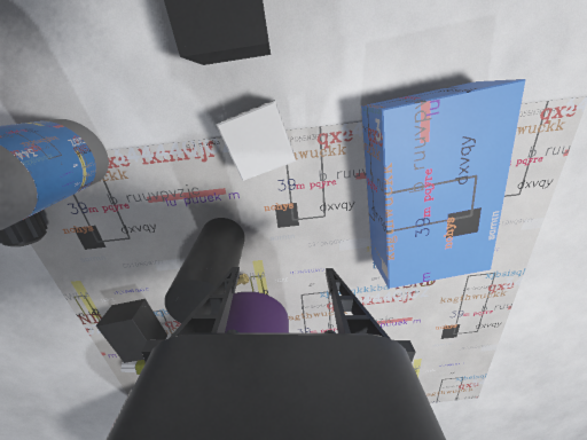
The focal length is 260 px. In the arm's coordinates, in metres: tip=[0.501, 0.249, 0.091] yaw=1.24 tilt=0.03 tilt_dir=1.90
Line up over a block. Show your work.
Block: at (257, 140)
Where the gripper would land: (281, 216)
Offset right in the picture ~ -0.016 m
Offset up in the picture ~ 0.068 m
Picture right, in the arm's axes = (cos(yaw), sin(yaw)) = (cos(1.24), sin(1.24)) = (0.325, 0.946)
Picture up, in the arm's axes = (-sin(yaw), cos(yaw)) = (-0.946, 0.325)
Move = offset right * picture right + offset up * picture up = -0.016 * (0.325, 0.946) + 0.068 * (-0.946, 0.325) = (-0.070, 0.007) m
Goal = tip + move = (0.501, 0.249) + (-0.070, 0.007) = (0.431, 0.256) m
Distance to move = sqrt((-0.070)**2 + 0.007**2) = 0.070 m
Lined up before the move (within 0.02 m)? 0.070 >= 0.02, so no
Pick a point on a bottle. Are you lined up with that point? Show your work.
Bottle: at (46, 165)
Where the gripper would land: (281, 216)
Offset right in the picture ~ -0.127 m
Offset up in the picture ~ 0.054 m
Picture right, in the arm's axes = (cos(yaw), sin(yaw)) = (cos(1.24), sin(1.24)) = (0.325, 0.946)
Picture up, in the arm's axes = (-sin(yaw), cos(yaw)) = (-0.946, 0.325)
Move = offset right * picture right + offset up * picture up = -0.127 * (0.325, 0.946) + 0.054 * (-0.946, 0.325) = (-0.092, -0.103) m
Goal = tip + move = (0.501, 0.249) + (-0.092, -0.103) = (0.409, 0.146) m
Distance to move = sqrt((-0.092)**2 + (-0.103)**2) = 0.138 m
Lined up (within 0.02 m)? 0.138 >= 0.02, so no
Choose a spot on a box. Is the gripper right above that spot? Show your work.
Box: at (438, 178)
Where the gripper would land: (281, 216)
Offset right in the picture ~ 0.099 m
Offset up in the picture ~ 0.048 m
Picture right, in the arm's axes = (cos(yaw), sin(yaw)) = (cos(1.24), sin(1.24)) = (0.325, 0.946)
Picture up, in the arm's axes = (-sin(yaw), cos(yaw)) = (-0.946, 0.325)
Move = offset right * picture right + offset up * picture up = 0.099 * (0.325, 0.946) + 0.048 * (-0.946, 0.325) = (-0.013, 0.109) m
Goal = tip + move = (0.501, 0.249) + (-0.013, 0.109) = (0.488, 0.358) m
Distance to move = sqrt((-0.013)**2 + 0.109**2) = 0.110 m
Lined up (within 0.02 m)? 0.110 >= 0.02, so no
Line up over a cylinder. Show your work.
Cylinder: at (204, 266)
Where the gripper would land: (281, 216)
Offset right in the picture ~ -0.046 m
Offset up in the picture ~ -0.002 m
Picture right, in the arm's axes = (cos(yaw), sin(yaw)) = (cos(1.24), sin(1.24)) = (0.325, 0.946)
Picture up, in the arm's axes = (-sin(yaw), cos(yaw)) = (-0.946, 0.325)
Move = offset right * picture right + offset up * picture up = -0.046 * (0.325, 0.946) + (-0.002) * (-0.946, 0.325) = (-0.013, -0.044) m
Goal = tip + move = (0.501, 0.249) + (-0.013, -0.044) = (0.488, 0.205) m
Distance to move = sqrt((-0.013)**2 + (-0.044)**2) = 0.046 m
Lined up before the move (within 0.02 m)? 0.046 >= 0.02, so no
